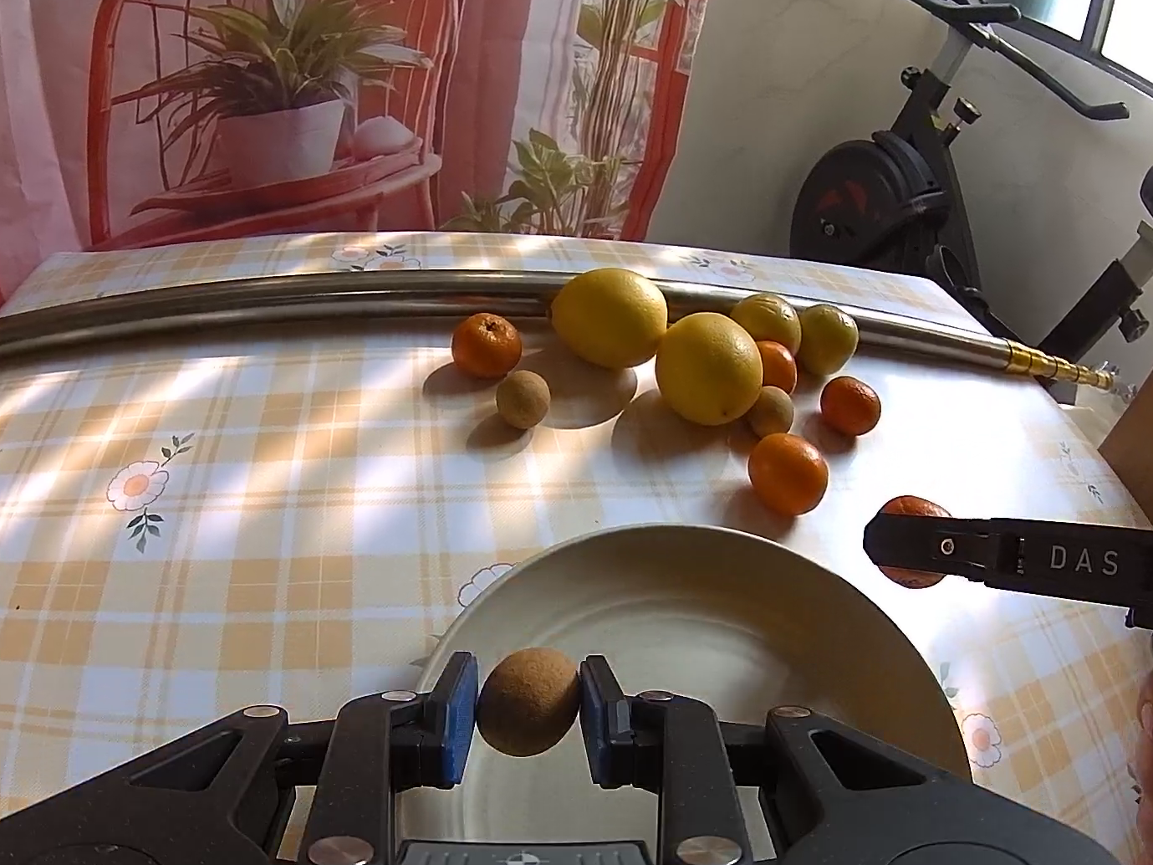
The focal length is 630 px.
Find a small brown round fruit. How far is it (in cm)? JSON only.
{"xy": [528, 701], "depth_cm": 13.4}
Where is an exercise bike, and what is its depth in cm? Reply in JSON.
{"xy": [913, 172], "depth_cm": 89.6}
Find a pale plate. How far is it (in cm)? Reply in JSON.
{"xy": [704, 591], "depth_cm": 22.8}
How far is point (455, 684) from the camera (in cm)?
12.2
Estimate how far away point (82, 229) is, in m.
0.427
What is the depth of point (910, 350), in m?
0.410
